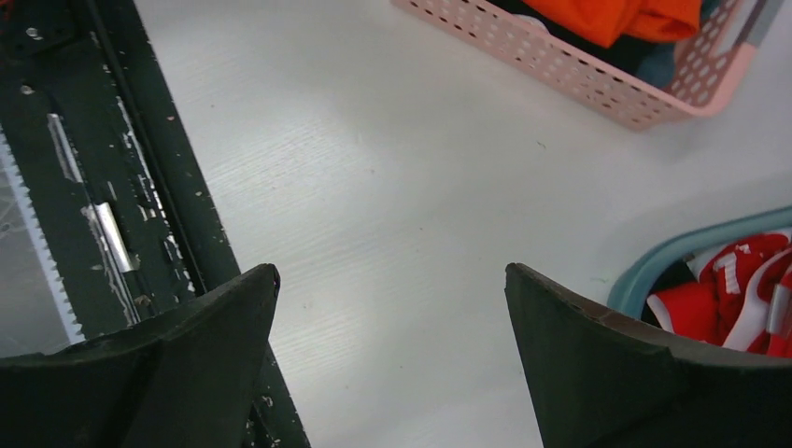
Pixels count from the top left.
Lateral offset, tool tip to the pink basket at [560, 65]? Report lengths in m. Answer in JSON. Positive means left. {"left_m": -0.137}
Side offset from my fingertips to the teal basket at [691, 247]? Report lengths in m. Answer in JSON. Positive means left. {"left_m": -0.216}
How far forward of the tool tip is the teal basket at [691, 247], along the tool axis? Report lengths in m. Answer in JSON. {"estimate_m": 0.089}
What forward advance puts the fingertips level with the black rail at [140, 187]? Report lengths in m. Answer in JSON. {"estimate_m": 0.188}
To center the gripper on the black rail at [140, 187], go left or right? Answer in JSON. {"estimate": "left"}
Along the gripper's forward direction, how far do the fingertips have left to the pink basket at [560, 65]? Report lengths in m. Answer in JSON. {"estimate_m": 0.226}
